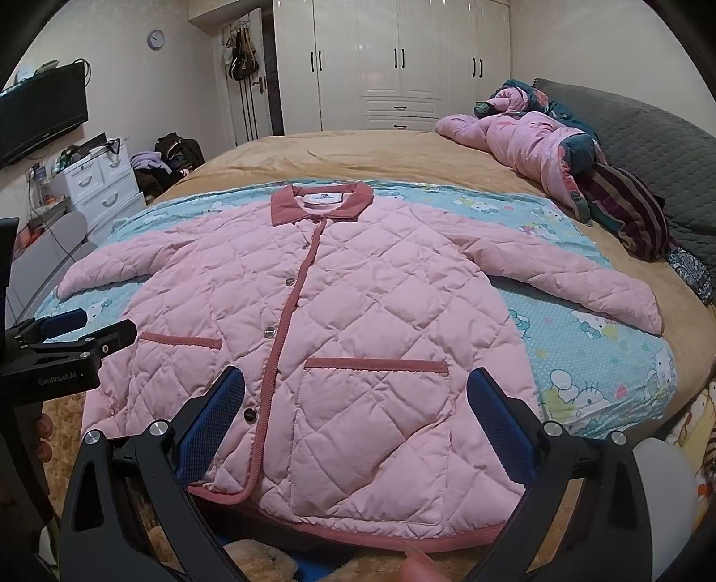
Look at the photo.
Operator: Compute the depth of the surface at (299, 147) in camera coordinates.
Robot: 129.5 cm.
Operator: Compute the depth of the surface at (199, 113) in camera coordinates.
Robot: 225.0 cm.
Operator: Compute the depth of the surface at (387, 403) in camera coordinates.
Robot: 23.2 cm.
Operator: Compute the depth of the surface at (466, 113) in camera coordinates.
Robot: 223.9 cm.
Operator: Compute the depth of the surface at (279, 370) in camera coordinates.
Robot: 26.7 cm.
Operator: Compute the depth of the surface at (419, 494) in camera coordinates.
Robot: 17.0 cm.
